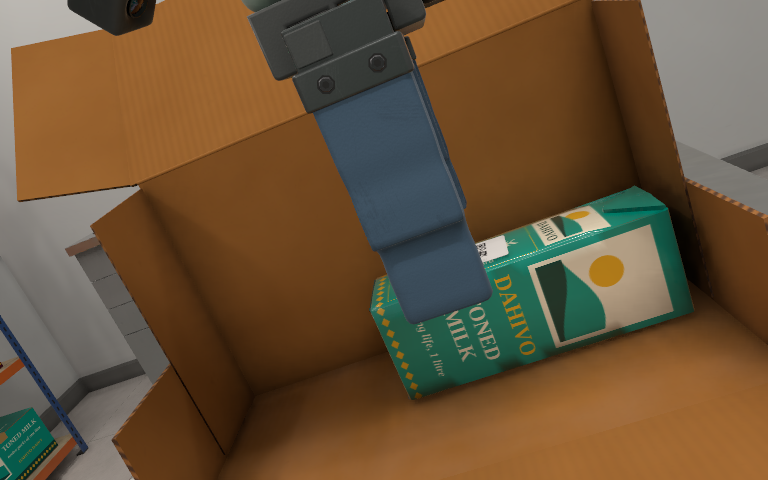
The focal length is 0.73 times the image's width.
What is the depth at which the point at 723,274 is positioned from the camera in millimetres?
348

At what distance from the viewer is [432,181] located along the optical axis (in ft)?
0.528

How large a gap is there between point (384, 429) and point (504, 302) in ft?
0.395

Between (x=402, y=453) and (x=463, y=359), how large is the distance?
7.6 centimetres

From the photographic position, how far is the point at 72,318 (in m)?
3.138

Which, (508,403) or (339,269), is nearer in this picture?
(508,403)

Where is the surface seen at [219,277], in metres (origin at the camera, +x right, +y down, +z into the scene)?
(-0.138, 0.032, 0.477)

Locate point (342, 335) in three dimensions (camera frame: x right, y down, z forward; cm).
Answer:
(-3.6, 8.2, 49.0)

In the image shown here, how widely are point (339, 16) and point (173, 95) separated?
36.8cm

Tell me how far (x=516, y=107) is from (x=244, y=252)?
0.244m

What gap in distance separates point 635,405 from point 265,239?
11.59 inches

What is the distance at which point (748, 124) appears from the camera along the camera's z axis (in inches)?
98.22

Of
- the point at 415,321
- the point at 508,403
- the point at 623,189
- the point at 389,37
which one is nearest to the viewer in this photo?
the point at 389,37

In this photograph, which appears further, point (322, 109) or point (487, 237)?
point (487, 237)

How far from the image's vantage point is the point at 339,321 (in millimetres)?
485

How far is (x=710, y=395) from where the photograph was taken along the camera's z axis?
30.5 cm

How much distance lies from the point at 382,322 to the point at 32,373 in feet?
8.555

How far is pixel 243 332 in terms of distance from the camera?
0.493m

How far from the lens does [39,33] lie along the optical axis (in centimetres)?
263.0

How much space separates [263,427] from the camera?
457 mm

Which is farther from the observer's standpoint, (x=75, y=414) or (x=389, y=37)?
(x=75, y=414)

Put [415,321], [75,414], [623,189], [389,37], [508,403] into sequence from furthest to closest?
1. [75,414]
2. [623,189]
3. [508,403]
4. [415,321]
5. [389,37]

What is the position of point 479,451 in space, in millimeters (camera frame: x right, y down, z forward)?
(56, 125, 335)
